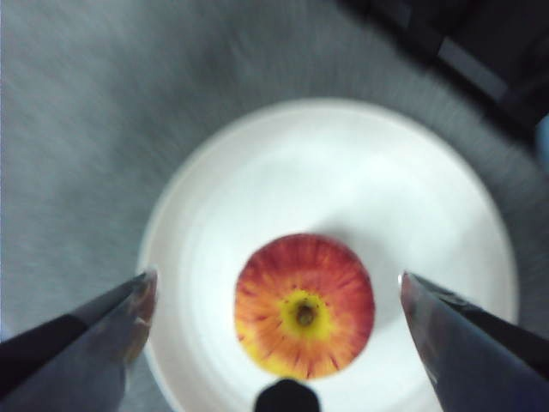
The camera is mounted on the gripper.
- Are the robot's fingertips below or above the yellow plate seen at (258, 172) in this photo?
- below
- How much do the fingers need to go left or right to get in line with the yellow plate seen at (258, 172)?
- 0.014 m left
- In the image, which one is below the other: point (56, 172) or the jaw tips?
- the jaw tips
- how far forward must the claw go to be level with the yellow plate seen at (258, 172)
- 0.113 m
